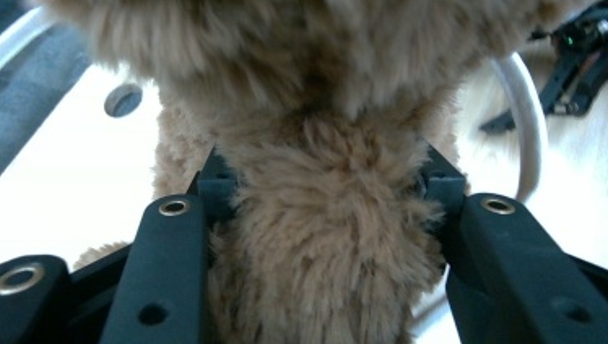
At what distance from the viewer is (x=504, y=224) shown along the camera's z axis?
7.1cm

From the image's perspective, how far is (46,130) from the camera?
412 mm

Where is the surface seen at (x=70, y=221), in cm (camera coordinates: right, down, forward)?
(-24.0, 5.1, 35.5)

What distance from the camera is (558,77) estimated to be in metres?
0.28

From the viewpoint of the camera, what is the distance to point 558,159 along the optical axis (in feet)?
1.01

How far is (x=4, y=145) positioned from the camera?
1.25 m

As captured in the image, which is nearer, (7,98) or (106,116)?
(106,116)

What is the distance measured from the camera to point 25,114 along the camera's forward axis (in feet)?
4.26

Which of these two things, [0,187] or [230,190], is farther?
[0,187]

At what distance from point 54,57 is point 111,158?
1395mm

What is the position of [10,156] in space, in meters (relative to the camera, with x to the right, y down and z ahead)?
(-1.050, -0.055, 1.223)

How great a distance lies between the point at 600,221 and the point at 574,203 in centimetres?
2.1

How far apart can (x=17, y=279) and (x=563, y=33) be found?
34.7cm

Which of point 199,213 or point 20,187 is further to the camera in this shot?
point 20,187

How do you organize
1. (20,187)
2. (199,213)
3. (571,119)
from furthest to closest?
(20,187)
(571,119)
(199,213)

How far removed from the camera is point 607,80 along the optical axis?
270 mm

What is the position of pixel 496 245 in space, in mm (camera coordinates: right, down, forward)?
(35, 13, 65)

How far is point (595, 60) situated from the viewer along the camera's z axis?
262 millimetres

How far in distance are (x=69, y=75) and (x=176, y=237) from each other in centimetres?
162.4

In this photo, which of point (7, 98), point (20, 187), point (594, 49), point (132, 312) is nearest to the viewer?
point (132, 312)

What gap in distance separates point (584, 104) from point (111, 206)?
16.71 inches

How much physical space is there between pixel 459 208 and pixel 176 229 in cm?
6.2

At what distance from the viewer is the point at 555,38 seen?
28.1 centimetres
